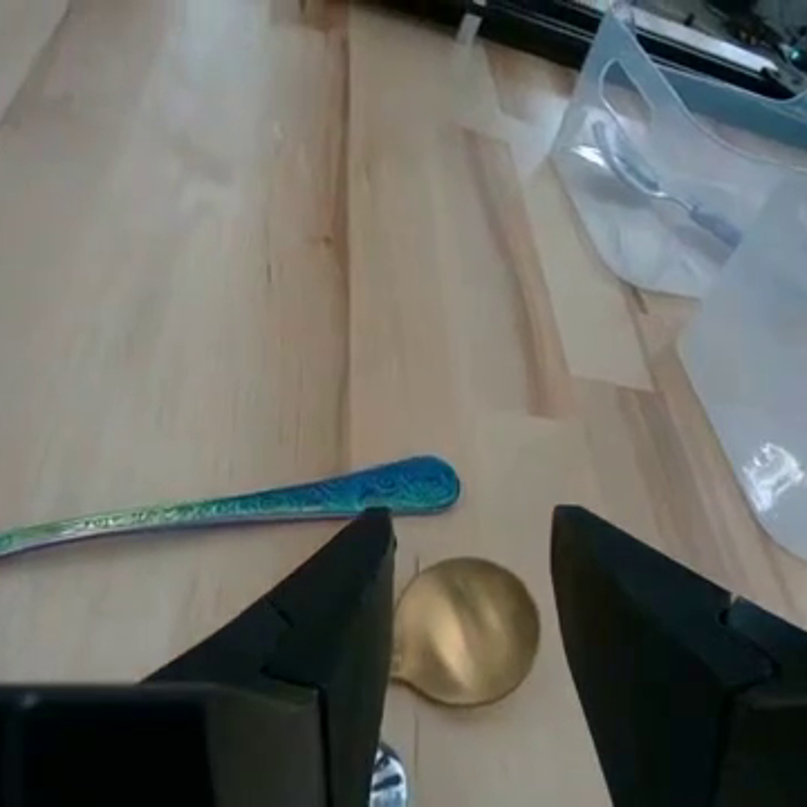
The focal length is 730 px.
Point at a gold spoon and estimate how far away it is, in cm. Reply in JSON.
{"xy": [467, 615], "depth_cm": 19.5}
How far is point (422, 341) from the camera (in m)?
0.283
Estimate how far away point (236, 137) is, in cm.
32.5
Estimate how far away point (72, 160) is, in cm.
27.9
